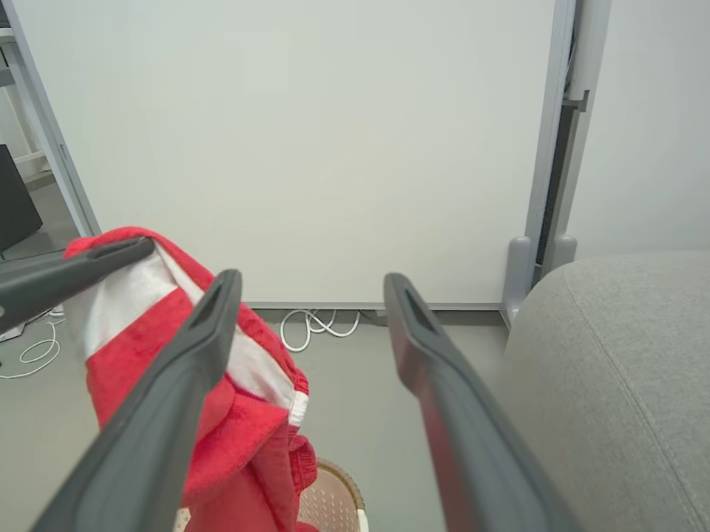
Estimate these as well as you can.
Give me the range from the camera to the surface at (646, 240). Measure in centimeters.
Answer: 72.2
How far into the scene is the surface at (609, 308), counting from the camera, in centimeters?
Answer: 37.4
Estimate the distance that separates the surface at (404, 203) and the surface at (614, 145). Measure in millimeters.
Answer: 362
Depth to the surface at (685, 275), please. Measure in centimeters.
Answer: 38.9
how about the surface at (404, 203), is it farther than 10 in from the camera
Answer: yes
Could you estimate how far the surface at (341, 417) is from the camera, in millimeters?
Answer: 677
